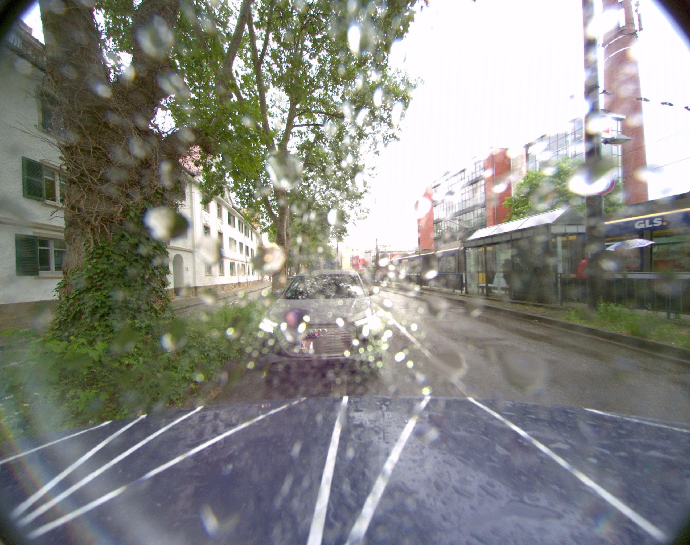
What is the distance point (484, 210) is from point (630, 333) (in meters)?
38.1

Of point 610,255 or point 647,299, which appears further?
point 610,255

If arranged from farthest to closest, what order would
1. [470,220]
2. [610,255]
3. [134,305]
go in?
1. [470,220]
2. [610,255]
3. [134,305]

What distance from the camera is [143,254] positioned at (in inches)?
131

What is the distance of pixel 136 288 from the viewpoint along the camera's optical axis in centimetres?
308

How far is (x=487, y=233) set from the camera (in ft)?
36.4

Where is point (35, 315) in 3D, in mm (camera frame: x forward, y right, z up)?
(9229, -11843, -1543)

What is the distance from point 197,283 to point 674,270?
84.1ft

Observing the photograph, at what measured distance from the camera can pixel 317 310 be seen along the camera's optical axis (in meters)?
3.91

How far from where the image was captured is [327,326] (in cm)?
327

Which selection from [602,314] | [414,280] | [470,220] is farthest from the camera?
[470,220]

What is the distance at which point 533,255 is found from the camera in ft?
26.8

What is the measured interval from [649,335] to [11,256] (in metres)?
18.2

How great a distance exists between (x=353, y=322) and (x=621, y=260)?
28.9ft

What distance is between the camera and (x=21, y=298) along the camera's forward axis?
8910 mm

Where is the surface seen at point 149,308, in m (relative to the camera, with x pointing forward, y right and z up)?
(3.30, -2.68, -0.45)

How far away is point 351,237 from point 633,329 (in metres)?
19.2

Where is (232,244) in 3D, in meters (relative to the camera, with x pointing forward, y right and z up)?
(30.09, -14.09, 3.79)

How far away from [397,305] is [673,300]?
7903 mm

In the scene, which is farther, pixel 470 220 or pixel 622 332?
pixel 470 220

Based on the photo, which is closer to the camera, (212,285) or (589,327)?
(589,327)

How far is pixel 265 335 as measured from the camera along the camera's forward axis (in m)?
3.33

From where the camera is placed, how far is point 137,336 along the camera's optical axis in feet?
10.0
